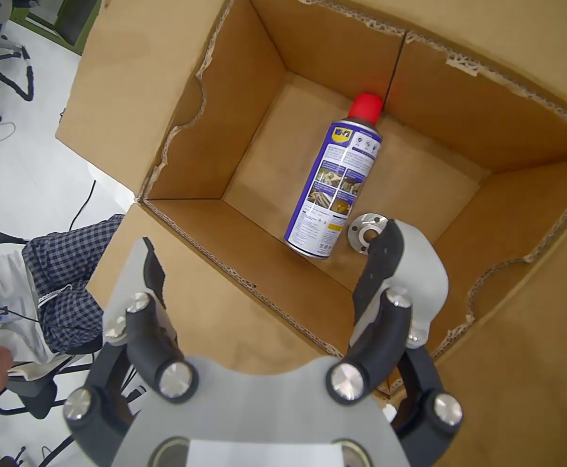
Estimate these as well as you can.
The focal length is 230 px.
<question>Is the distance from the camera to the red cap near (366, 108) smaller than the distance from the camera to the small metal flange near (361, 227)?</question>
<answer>yep</answer>
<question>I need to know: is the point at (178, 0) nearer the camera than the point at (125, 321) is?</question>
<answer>nope</answer>
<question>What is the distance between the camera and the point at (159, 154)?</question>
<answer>218 millimeters</answer>
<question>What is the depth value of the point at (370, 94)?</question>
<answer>251 millimeters</answer>
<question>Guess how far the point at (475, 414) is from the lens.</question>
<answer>136 millimeters</answer>
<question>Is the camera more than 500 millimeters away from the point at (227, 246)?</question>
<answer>nope</answer>
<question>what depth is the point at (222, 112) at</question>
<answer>252 millimeters</answer>
